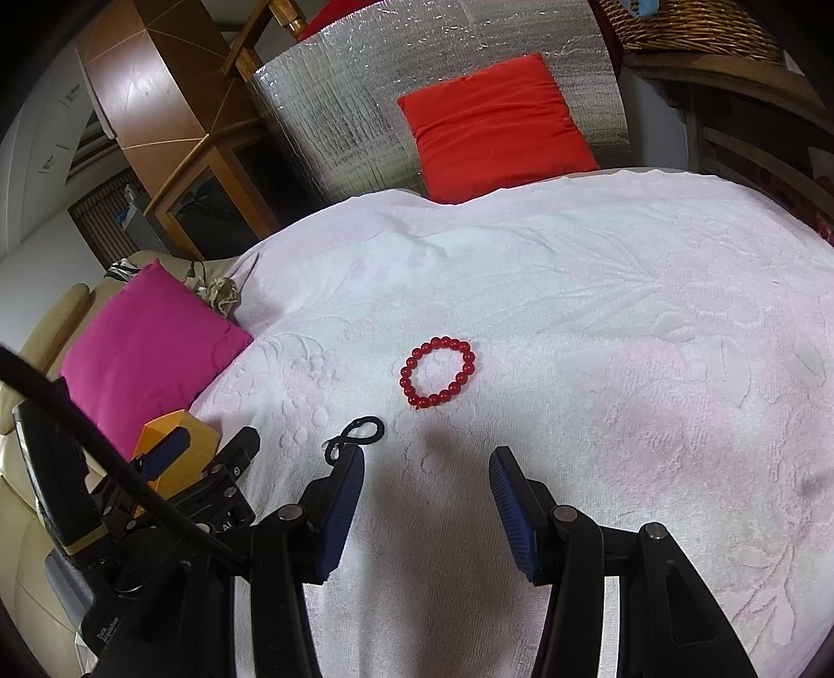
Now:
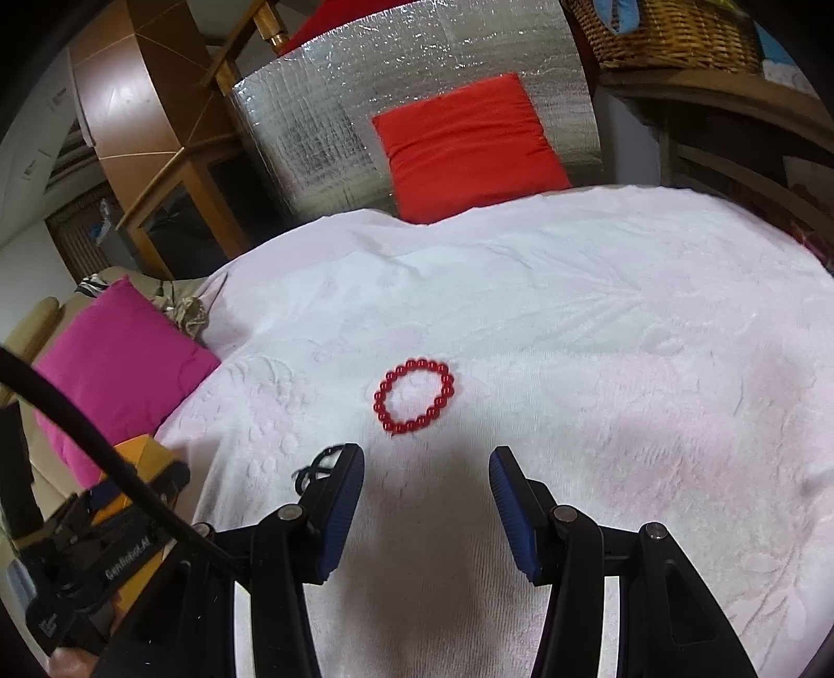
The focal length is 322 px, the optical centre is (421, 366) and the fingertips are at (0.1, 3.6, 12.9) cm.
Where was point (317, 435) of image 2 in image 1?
[347, 408]
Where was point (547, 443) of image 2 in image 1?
[557, 421]
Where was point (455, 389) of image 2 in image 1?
[476, 367]
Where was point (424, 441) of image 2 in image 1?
[445, 415]
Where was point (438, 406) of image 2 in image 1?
[459, 382]
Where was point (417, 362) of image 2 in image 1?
[441, 340]
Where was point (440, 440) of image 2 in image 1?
[460, 415]
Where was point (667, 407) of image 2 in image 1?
[673, 394]
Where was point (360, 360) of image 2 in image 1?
[389, 338]
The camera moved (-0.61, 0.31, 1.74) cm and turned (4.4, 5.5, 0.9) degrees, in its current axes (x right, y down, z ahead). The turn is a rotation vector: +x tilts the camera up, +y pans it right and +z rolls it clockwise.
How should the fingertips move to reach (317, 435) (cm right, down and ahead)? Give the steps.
Match in image 1: (347, 408)
Lens distortion: small
Corrected for the turn = (347, 408) rotated by (-4.4, -5.5, -0.9) degrees = (313, 436)
Disparity in x = 313 - 317 = -4 px, too small to triangulate
Depth by eye ≈ 26.1 cm
Right of the camera ≈ -8.9 cm
Down from the camera ≈ 5.9 cm
From the fingertips = (right, down, depth) - fingertips = (-8.9, 5.9, 26.1) - (0.1, 3.6, 12.9) = (-9.0, 2.3, 13.2) cm
Is that point where the fingertips would close? no
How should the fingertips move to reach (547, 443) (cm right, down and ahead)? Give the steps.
Match in image 1: (557, 421)
Lens distortion: small
Corrected for the turn = (557, 421) rotated by (-4.4, -5.5, -0.9) degrees = (525, 443)
Disparity in x = 525 - 547 = -22 px
Pixels from centre = 525 - 421 = 104 px
Depth = (focal length * move right - pixels from centre * move ahead) / disparity = (322 * (-0.61) - 104 * 1.74) / (-22) = (-196.42 - 180.96) / (-22) = -377.38 / (-22) = 17.2 cm
Right of the camera ≈ 7.2 cm
Down from the camera ≈ 4.4 cm
From the fingertips = (right, down, depth) - fingertips = (7.2, 4.4, 17.2) - (0.1, 3.6, 12.9) = (7.1, 0.8, 4.3) cm
Is that point where the fingertips would close? no
